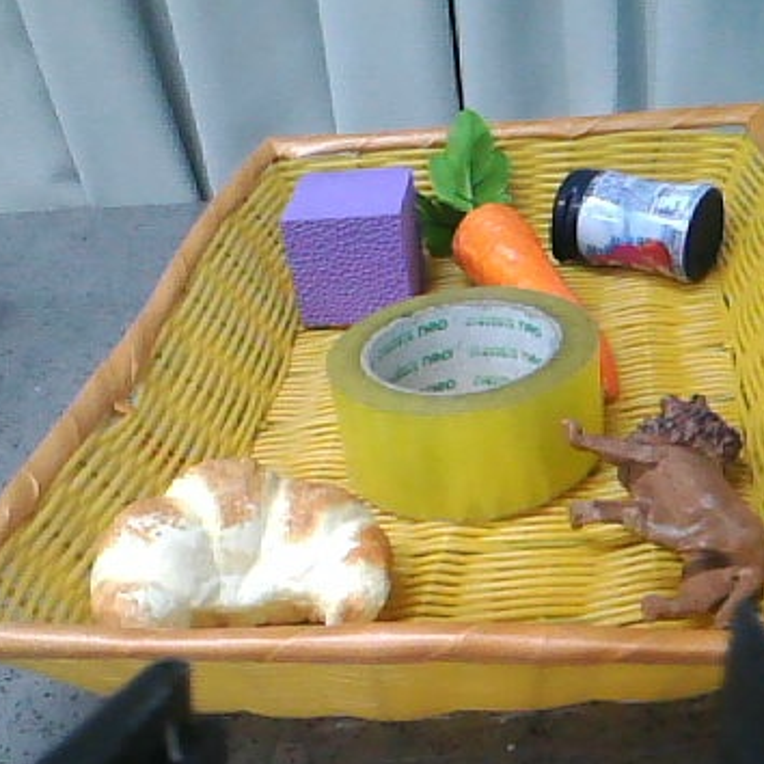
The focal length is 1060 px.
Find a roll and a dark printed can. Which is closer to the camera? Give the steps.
Roll: pixel (484, 355), depth ≈ 47.5 cm
Dark printed can: pixel (614, 219), depth ≈ 53.8 cm
Depths: 47.5 < 53.8
Answer: roll
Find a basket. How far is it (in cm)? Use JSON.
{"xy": [240, 380], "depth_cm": 49.7}
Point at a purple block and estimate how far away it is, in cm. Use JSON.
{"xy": [350, 229], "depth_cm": 51.4}
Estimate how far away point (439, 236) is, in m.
0.583
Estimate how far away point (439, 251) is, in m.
0.592
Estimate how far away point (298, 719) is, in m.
0.353
